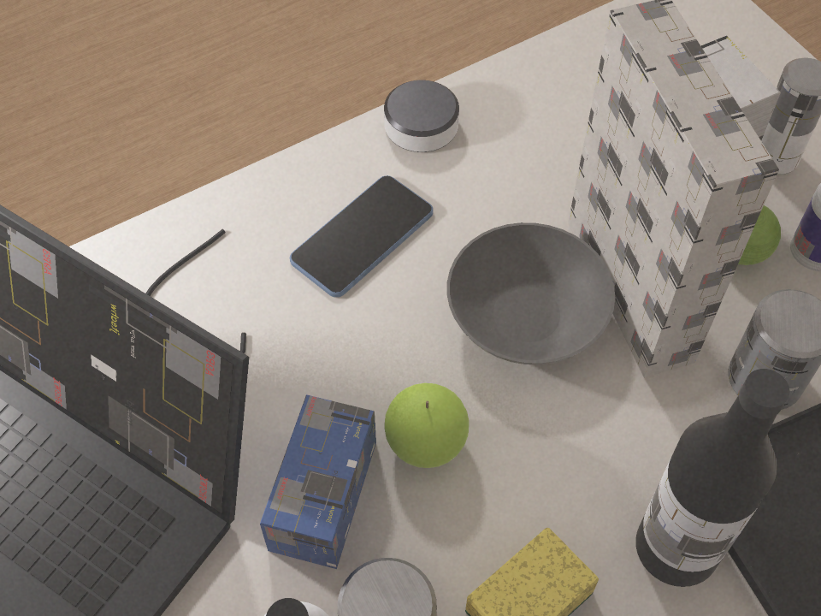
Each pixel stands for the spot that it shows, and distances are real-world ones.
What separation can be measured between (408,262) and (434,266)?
0.094 ft

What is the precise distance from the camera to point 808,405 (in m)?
1.091

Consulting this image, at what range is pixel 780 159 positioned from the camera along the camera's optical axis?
4.005 feet

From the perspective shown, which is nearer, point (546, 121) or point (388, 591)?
point (388, 591)

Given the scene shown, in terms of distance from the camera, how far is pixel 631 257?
1056mm

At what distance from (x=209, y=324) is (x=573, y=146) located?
45.6cm

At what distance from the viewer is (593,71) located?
4.367 feet

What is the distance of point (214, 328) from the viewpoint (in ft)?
3.733

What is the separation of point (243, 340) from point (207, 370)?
0.739 ft

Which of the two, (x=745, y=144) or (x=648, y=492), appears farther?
(x=648, y=492)

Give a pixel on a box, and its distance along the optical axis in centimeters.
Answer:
[320,482], 97.5 centimeters

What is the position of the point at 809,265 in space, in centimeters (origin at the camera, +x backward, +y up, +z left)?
(-117.4, 4.4, -41.9)

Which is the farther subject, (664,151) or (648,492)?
(648,492)

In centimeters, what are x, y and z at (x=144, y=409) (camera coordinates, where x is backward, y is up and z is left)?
(-98.6, -8.9, 23.5)

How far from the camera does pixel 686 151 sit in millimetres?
884

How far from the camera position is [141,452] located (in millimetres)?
1030

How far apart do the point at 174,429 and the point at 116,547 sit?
0.409 ft

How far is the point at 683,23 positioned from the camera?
94.6 centimetres

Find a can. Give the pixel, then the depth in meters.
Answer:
[781, 341], 1.002 meters
